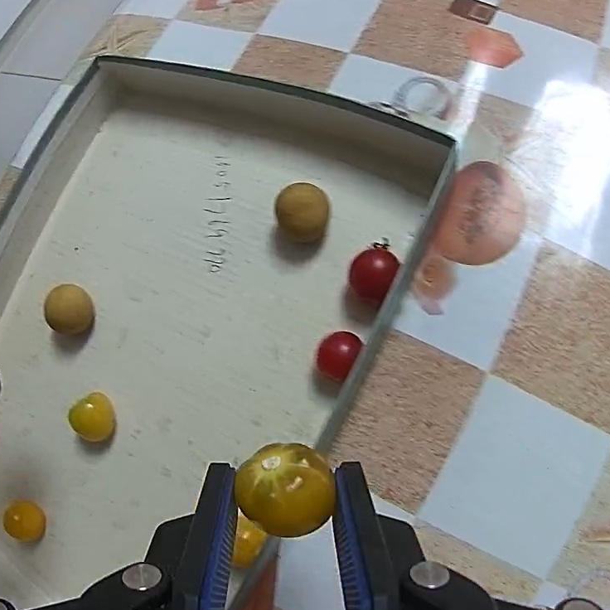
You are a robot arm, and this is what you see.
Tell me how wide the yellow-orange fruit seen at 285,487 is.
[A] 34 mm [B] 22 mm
B
